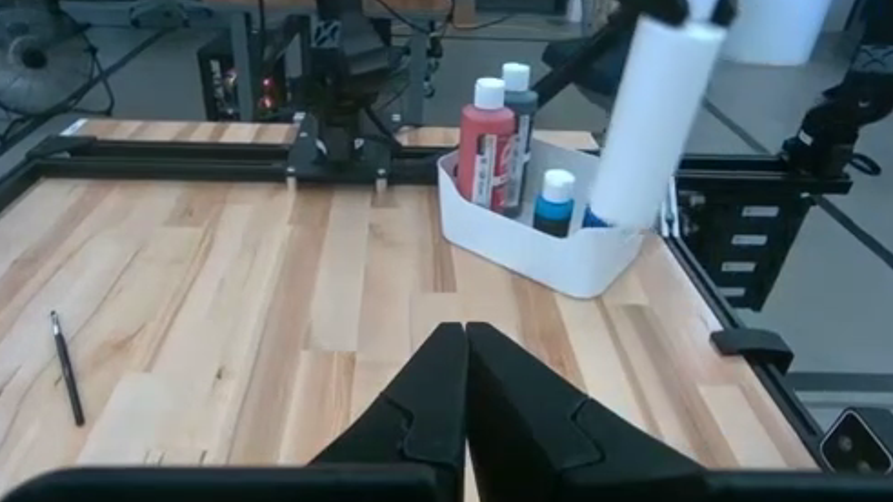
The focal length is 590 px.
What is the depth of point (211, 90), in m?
2.557
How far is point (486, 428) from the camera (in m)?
0.086
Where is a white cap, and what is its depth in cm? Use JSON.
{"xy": [491, 86], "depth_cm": 53.7}
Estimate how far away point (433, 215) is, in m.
0.669
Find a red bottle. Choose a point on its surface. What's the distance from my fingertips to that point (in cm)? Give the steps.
Where the fingertips would meet: at (474, 351), depth ~ 11.0 cm
Red bottle: at (486, 153), depth ~ 55.2 cm
Ahead = object depth - fingertip depth = 55.2 - 11.0 = 44.2 cm
Right of the fingertips ~ 5.2 cm
Down from the fingertips ~ -10.7 cm
Straight-line distance = sqrt(ahead**2 + right**2 + down**2) = sqrt(44.2**2 + 5.2**2 + (-10.7)**2) = 45.8 cm
